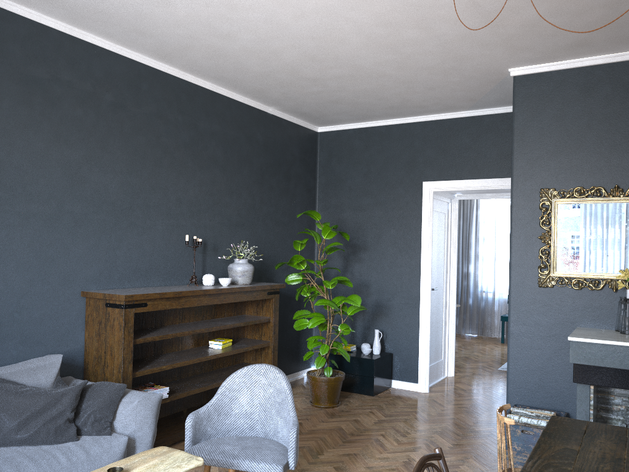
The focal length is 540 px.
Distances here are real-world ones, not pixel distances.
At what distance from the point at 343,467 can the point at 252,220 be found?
8.74ft

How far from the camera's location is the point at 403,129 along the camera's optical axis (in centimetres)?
609

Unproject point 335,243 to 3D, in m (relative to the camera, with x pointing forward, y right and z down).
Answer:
(5.30, 0.20, -0.01)

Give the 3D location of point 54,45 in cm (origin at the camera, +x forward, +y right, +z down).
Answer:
(367, -175, -134)

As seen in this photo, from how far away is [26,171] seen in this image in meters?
3.52

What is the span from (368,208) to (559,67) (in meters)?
2.62

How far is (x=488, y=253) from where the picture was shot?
1003cm

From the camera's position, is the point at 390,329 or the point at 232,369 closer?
the point at 232,369

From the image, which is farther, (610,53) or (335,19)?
(610,53)

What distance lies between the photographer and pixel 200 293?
13.9ft

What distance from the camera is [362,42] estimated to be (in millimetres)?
3901

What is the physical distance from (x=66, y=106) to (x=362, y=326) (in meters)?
3.90

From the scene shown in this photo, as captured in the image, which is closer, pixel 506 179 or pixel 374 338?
pixel 506 179

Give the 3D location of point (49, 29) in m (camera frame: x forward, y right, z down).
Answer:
(3.63, -1.77, -1.43)

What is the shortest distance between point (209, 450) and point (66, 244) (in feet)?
5.92

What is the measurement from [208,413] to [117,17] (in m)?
2.60

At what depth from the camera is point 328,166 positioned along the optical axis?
6579 millimetres

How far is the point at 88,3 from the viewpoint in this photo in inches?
134

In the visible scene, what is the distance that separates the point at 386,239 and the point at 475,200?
4664mm

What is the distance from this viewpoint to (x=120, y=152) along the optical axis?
4.15m

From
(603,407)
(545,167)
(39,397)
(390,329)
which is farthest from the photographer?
(390,329)

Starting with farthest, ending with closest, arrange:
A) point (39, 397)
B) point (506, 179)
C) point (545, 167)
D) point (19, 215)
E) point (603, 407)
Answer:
point (506, 179) > point (545, 167) > point (603, 407) > point (19, 215) > point (39, 397)

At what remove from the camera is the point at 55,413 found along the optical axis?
2.94m
